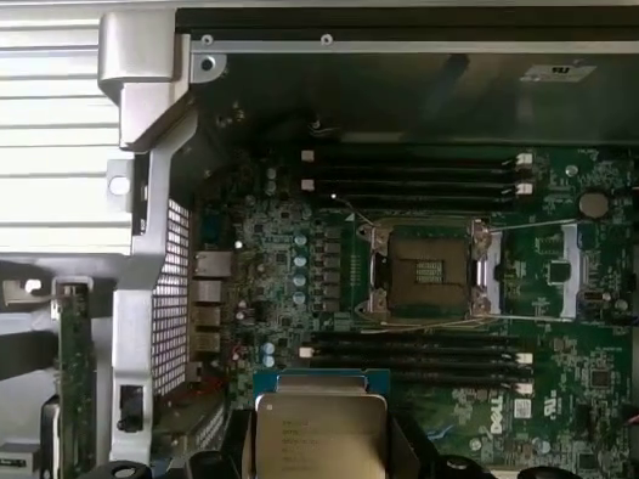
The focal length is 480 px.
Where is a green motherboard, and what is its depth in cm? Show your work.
Pixel: (358, 272)
Endpoints: (221, 312), (631, 320)
Span in the image = √((631 − 221)² + (320 − 312)²) = 410 px
True span ≈ 28.5 cm
Depth = focal length × true span ÷ span in the image = 480 × 28.5 ÷ 410 = 33.4 cm
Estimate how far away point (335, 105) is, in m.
0.28
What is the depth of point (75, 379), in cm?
30.7
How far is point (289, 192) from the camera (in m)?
0.34
